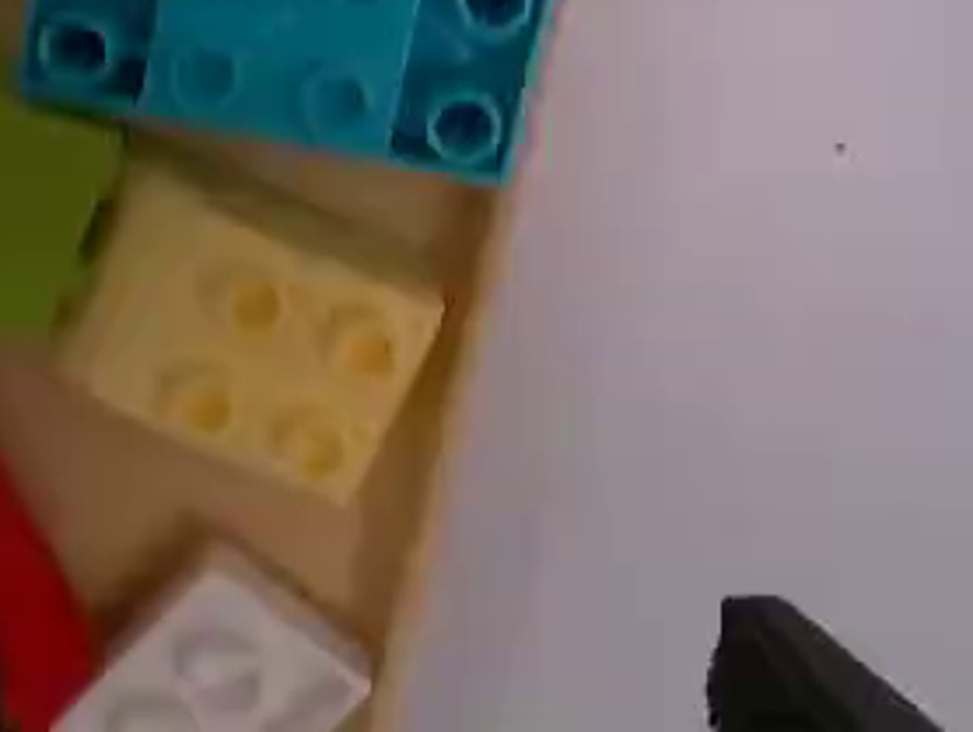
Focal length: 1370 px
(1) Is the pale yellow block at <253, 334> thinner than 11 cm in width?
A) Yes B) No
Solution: A)
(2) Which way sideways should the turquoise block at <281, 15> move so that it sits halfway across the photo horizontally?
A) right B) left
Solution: A)
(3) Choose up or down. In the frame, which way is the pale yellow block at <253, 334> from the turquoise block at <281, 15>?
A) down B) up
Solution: A)
